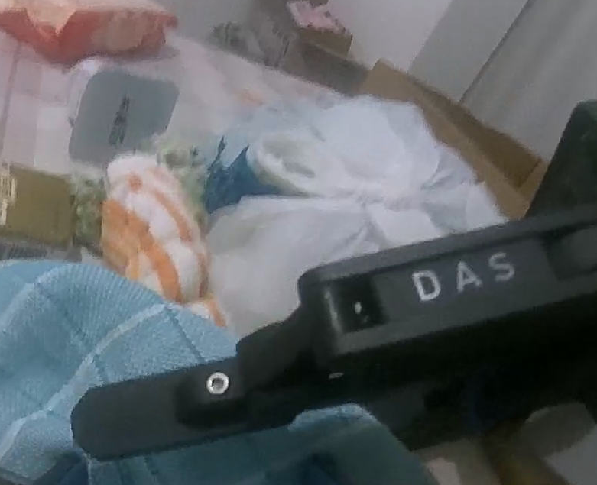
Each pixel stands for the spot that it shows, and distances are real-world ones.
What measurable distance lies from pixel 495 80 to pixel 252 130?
1.833 meters

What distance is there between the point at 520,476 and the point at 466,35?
1800mm

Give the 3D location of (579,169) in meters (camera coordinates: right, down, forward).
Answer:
(0.092, -0.026, 0.169)

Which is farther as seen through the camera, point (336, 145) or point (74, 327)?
point (336, 145)

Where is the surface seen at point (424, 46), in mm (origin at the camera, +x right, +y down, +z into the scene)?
(435, -659, 1804)

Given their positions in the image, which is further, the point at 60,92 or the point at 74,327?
the point at 60,92

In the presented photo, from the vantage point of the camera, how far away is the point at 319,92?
79.2 cm

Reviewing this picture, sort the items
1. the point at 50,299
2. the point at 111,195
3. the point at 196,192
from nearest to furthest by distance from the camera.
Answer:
the point at 50,299 < the point at 111,195 < the point at 196,192

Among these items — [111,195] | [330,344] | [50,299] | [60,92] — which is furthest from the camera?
[60,92]

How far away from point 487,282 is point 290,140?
8.78 inches

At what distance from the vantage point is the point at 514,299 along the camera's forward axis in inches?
4.41

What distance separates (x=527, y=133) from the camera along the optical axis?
1809 millimetres

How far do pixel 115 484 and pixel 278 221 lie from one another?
0.522 feet

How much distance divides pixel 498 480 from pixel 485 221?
165 millimetres

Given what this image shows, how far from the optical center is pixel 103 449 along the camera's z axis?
4.86 inches

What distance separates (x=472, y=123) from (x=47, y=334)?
1.765ft

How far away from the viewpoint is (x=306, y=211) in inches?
11.06

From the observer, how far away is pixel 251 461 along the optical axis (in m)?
0.144

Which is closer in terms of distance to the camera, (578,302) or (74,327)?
(578,302)

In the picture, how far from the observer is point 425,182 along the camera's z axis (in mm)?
305

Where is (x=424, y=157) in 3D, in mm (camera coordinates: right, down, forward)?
(73, -49, 319)

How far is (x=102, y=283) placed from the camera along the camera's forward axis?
0.180 meters

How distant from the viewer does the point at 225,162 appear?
1.110 ft
